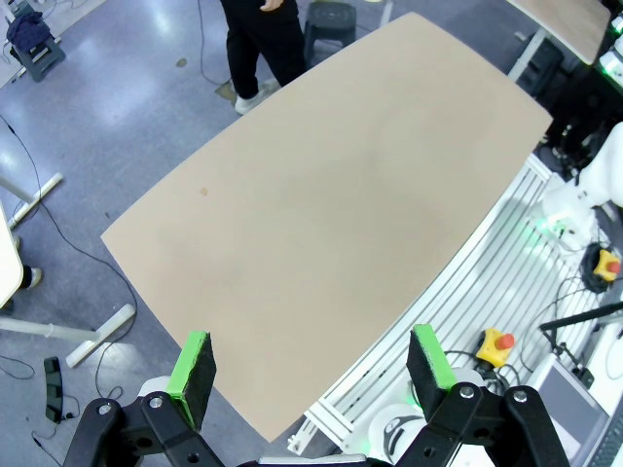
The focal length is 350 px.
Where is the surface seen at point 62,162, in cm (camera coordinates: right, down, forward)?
(-156.7, -48.8, 181.9)

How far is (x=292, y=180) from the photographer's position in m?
0.791

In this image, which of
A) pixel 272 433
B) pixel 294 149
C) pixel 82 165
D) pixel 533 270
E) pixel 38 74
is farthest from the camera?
pixel 38 74

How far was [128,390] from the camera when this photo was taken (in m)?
1.465

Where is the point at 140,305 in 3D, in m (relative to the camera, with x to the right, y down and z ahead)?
(-0.836, 0.322, 1.591)

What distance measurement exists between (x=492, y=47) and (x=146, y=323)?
303.4cm

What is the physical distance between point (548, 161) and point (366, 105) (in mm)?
1721

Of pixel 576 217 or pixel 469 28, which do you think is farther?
pixel 469 28

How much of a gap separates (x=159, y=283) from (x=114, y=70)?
2.159m

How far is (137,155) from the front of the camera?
6.006 ft

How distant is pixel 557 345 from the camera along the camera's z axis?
0.786 meters

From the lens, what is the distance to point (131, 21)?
2.228m

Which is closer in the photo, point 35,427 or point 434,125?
point 434,125

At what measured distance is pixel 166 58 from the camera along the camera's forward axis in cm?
207.5

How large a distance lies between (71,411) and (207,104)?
1.900 m

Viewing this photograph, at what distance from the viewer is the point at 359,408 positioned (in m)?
0.773

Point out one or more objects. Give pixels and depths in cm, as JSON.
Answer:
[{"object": "slotted aluminium base plate", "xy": [487, 273], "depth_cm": 87.8}, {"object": "red emergency-stop button", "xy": [498, 342], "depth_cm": 74.2}]

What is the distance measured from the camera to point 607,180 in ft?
2.161
